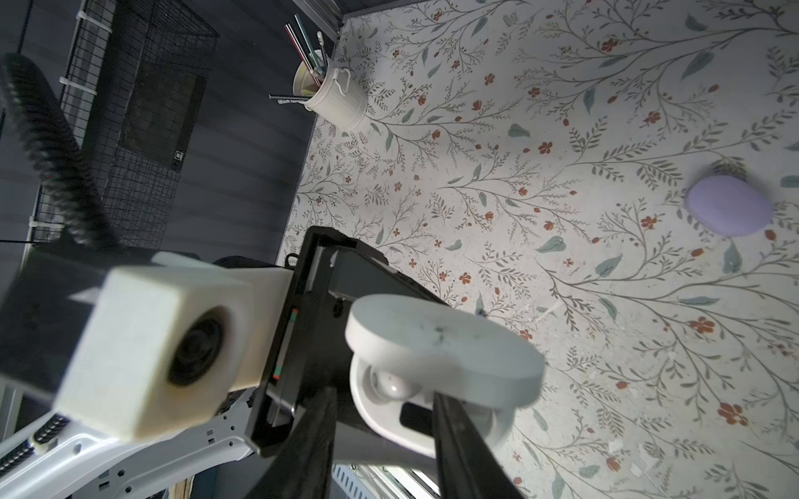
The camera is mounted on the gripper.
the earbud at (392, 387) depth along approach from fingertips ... 5 mm.
